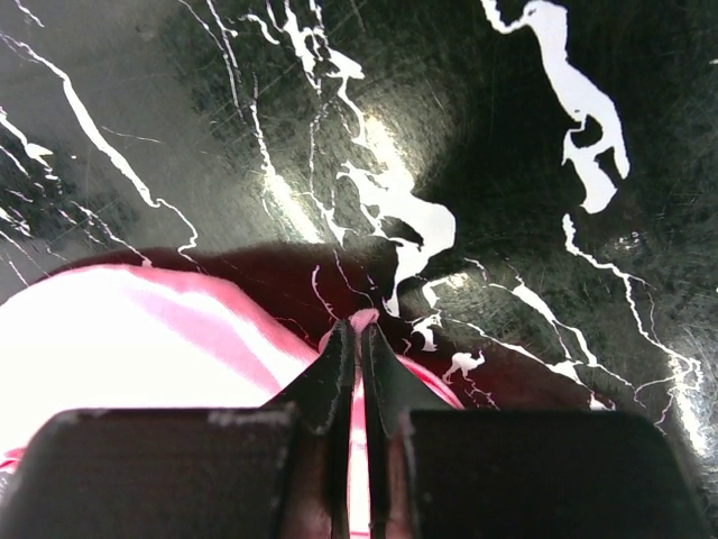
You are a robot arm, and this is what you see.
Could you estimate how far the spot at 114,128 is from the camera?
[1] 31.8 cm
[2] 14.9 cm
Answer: 2
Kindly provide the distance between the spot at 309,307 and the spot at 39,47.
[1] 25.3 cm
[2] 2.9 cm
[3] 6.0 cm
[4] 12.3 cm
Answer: 4
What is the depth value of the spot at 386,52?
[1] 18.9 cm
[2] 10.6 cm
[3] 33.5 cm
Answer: 2
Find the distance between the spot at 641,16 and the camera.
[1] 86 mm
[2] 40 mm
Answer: 1
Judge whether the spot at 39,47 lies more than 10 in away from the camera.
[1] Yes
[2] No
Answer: 2
